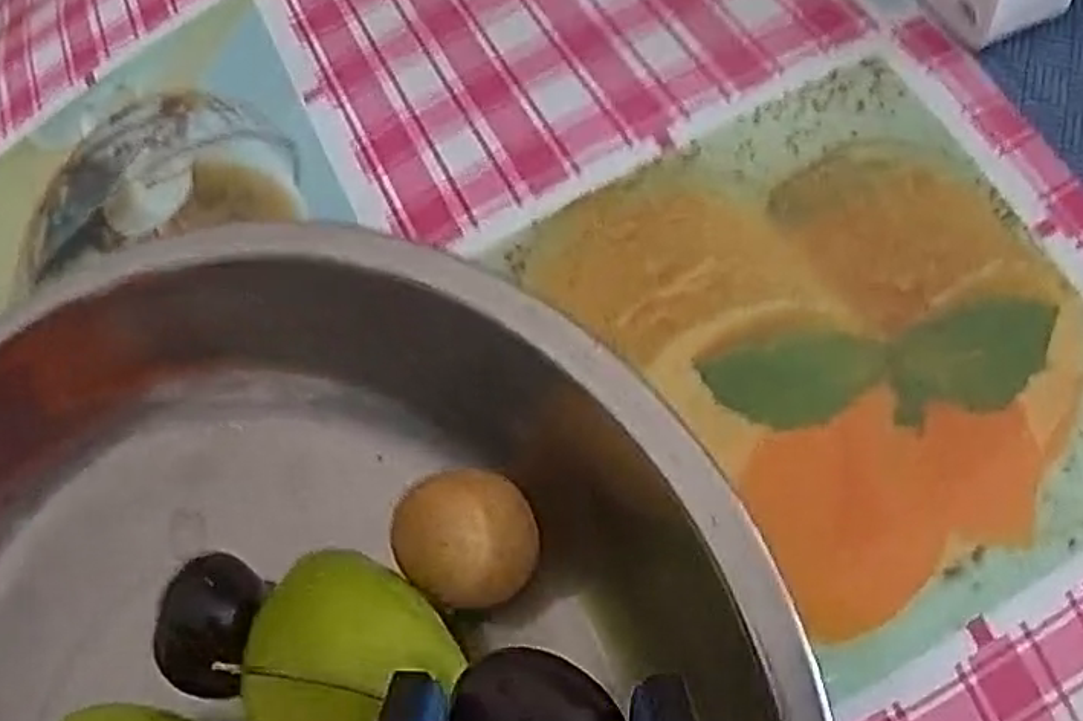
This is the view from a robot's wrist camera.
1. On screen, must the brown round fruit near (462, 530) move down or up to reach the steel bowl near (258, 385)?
Up.
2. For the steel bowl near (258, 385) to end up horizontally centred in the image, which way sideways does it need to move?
Right.
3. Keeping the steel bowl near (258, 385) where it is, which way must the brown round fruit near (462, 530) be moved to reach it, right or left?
Left.
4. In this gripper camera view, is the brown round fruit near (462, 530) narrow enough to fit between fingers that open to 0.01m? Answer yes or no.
No.
